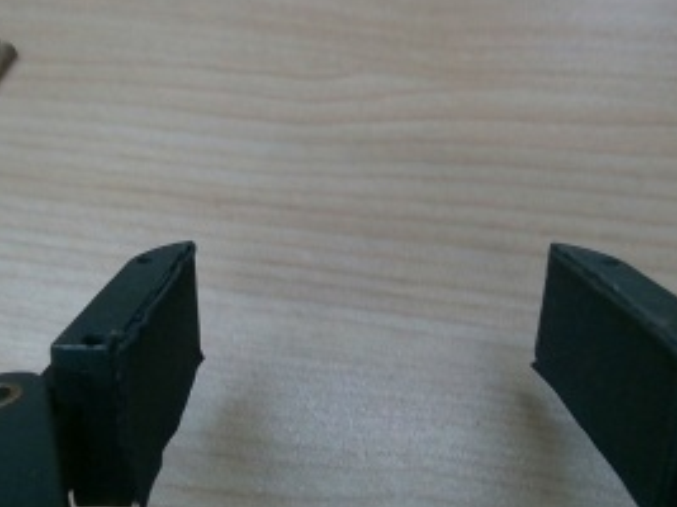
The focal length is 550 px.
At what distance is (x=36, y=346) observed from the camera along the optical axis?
0.12 meters

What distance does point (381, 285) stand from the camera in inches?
5.04

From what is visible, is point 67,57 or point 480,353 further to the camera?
point 67,57

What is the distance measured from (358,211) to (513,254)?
0.126 feet

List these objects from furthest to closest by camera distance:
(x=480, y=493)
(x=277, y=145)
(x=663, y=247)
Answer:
(x=277, y=145) > (x=663, y=247) > (x=480, y=493)

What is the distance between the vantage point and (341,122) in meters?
0.15

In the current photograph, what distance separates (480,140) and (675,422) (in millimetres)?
96

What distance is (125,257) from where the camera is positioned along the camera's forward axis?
13.5 cm

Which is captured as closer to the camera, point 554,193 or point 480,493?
point 480,493

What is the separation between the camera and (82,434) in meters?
0.07

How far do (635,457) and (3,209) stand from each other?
153mm

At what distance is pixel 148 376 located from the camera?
7.3 centimetres

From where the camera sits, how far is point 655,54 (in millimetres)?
163

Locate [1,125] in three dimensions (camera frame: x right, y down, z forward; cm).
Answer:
(-10.2, -3.9, 16.2)

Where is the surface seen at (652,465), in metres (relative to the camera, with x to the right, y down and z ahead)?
(0.040, 0.027, 0.071)

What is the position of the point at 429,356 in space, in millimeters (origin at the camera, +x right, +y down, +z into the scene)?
(19, 22, 119)

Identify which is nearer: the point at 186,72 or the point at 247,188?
the point at 247,188

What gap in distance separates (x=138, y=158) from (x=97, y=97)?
1.23 inches

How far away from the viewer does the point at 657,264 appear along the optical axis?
12.8cm

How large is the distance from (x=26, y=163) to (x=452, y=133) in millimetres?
120

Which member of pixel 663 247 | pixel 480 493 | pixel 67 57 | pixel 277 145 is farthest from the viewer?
pixel 67 57

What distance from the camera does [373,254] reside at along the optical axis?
0.434 ft

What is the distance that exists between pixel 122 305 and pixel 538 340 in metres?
0.09
